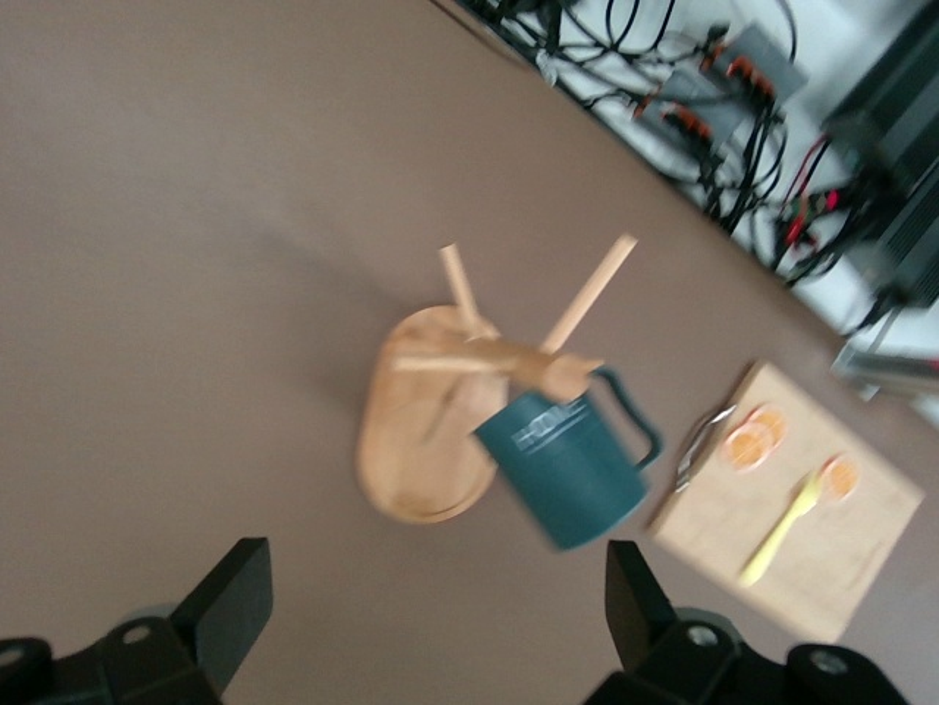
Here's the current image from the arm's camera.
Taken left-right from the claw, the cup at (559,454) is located 6.1 centimeters to the right.
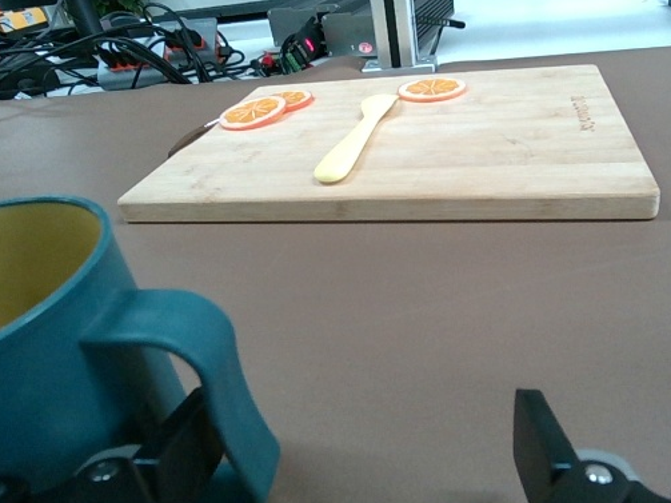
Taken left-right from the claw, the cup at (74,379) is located 6.1 centimeters to the left.
